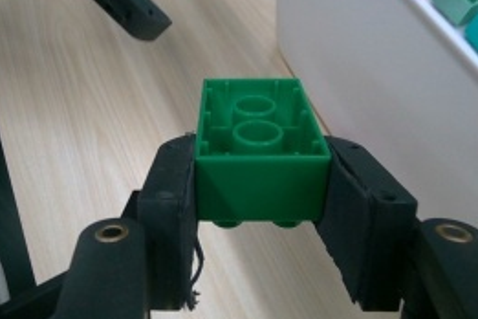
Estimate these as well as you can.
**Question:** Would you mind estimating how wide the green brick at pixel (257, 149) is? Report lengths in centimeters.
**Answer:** That'd be about 3.1 centimeters.

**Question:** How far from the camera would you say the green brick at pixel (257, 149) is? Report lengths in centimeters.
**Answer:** I'd estimate 9.3 centimeters.

